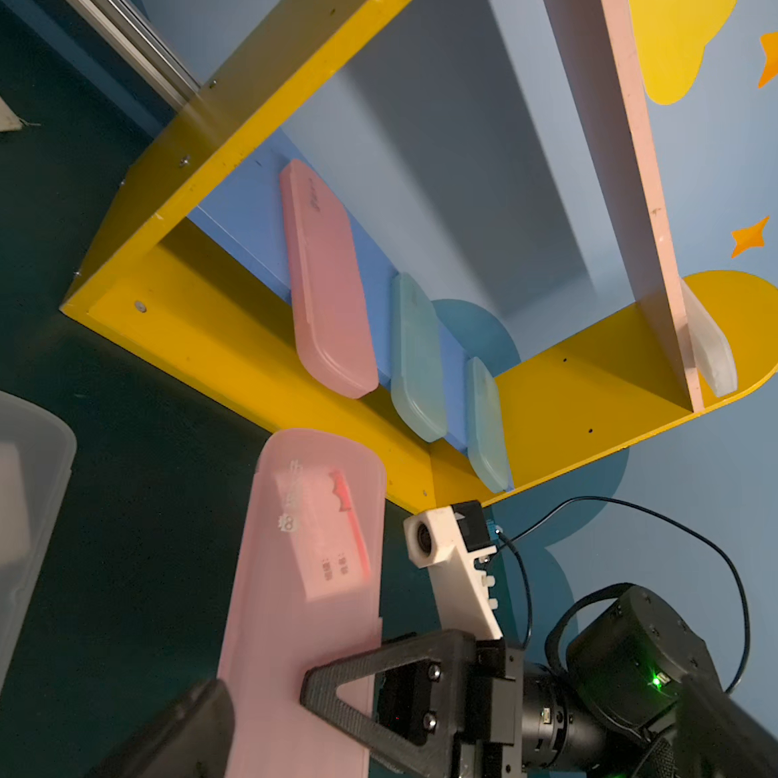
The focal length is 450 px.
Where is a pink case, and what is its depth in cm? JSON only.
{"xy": [331, 320], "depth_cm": 34.1}
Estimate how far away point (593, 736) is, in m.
0.256
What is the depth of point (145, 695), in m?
0.283
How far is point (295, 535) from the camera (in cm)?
23.9
